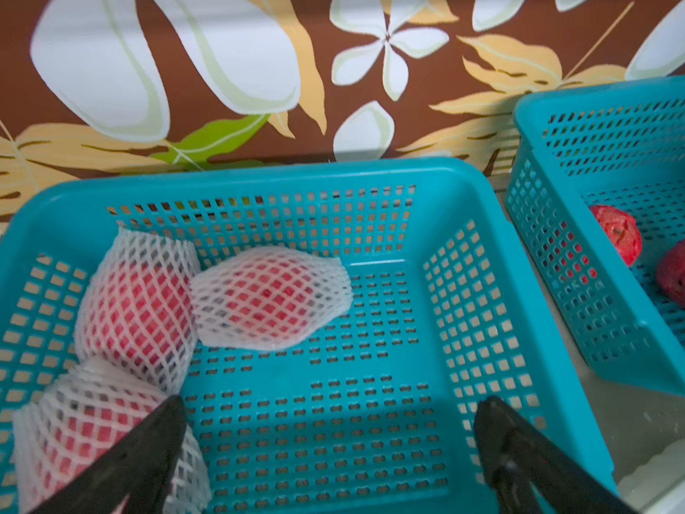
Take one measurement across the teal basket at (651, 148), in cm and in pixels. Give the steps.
Actual span ≈ 26.0 cm
Edge pixels: (632, 82), (632, 384)
Span in the image = 384 − 82 = 302 px
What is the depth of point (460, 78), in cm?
27.2
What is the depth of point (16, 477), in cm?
16.9
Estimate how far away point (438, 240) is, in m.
0.266
